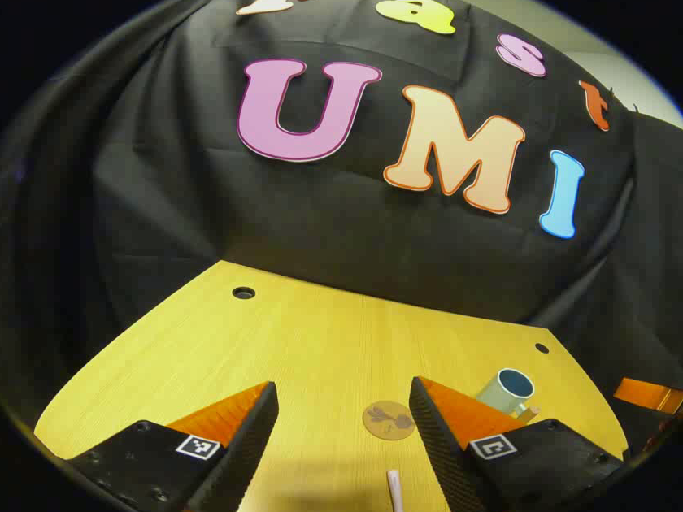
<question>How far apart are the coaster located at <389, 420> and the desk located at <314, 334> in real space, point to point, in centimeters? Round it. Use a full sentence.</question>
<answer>A string stretched from the coaster located at <389, 420> to the desk located at <314, 334> would measure 22 centimeters.</answer>
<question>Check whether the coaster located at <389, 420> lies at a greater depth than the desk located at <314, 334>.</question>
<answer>No</answer>
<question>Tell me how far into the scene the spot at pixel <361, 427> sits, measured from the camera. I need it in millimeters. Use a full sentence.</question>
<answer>From the viewpoint of this photo, the spot at pixel <361, 427> is 267 millimeters away.</answer>
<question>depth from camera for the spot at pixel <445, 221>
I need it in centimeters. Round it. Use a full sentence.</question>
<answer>In camera coordinates, the spot at pixel <445, 221> has a depth of 58 centimeters.</answer>
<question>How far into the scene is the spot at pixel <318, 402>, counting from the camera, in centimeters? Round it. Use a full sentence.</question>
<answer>Relative to the camera, the spot at pixel <318, 402> sits at a depth of 30 centimeters.</answer>
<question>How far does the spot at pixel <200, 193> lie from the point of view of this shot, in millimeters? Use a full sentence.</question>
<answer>The distance from the camera to the spot at pixel <200, 193> is 561 millimeters.</answer>
